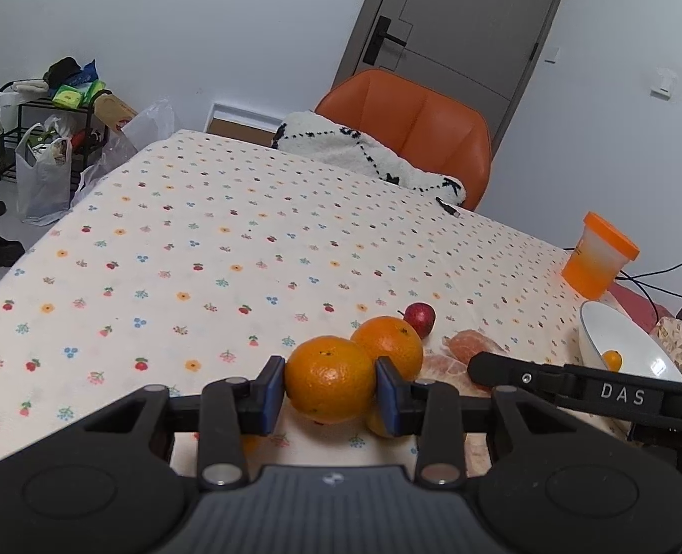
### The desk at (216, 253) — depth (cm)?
Roughly 24.5cm.

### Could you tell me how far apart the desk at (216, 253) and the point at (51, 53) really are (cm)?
Roughly 190.2cm.

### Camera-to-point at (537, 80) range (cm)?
Roughly 143.7cm.

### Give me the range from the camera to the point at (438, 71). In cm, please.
Roughly 147.9cm.

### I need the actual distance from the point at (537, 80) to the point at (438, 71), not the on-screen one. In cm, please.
Roughly 50.1cm.

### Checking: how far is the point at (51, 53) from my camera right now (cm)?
Roughly 113.4cm.

